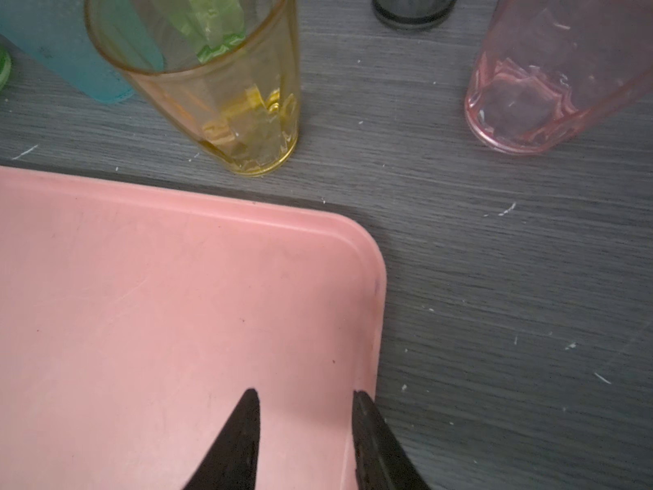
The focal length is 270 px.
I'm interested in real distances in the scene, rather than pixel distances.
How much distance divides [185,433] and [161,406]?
0.065ft

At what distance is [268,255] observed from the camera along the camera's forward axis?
164 mm

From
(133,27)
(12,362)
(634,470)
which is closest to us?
(133,27)

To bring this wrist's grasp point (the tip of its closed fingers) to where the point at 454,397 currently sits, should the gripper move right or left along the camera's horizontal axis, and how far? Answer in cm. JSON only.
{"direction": "right", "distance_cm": 7.1}

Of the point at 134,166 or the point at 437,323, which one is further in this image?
the point at 134,166

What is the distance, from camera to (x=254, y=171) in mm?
172

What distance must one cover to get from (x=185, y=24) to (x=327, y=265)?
137 millimetres

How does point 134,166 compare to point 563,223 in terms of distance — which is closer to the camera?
point 563,223

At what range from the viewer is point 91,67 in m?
0.17

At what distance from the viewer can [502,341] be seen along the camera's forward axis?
0.15 metres

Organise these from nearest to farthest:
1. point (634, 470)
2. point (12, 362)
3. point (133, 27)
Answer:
point (133, 27) < point (634, 470) < point (12, 362)

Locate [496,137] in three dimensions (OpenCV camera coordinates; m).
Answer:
(0.098, -0.058, 0.165)

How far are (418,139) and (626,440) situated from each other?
174 millimetres

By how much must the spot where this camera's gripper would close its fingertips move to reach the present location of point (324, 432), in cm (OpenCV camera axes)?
(0.6, 3.9, 4.7)

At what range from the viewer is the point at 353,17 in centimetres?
20.4

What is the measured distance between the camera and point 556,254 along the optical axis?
15.7cm

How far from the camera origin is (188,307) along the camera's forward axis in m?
0.16

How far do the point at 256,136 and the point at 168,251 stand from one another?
91mm

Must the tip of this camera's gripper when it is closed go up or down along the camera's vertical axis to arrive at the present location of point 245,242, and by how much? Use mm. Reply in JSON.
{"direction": "up", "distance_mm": 52}

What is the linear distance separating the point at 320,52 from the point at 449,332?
19.4 centimetres

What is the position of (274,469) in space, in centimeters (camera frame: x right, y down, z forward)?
(-2.7, 10.7, 13.8)

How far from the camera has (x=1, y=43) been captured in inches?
8.84

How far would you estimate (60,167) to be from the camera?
0.624ft

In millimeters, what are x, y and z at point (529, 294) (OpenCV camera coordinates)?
(107, 25, 153)

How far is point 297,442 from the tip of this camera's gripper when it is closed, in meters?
0.07

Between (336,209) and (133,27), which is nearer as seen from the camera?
(133,27)

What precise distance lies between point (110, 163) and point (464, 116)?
0.24 m
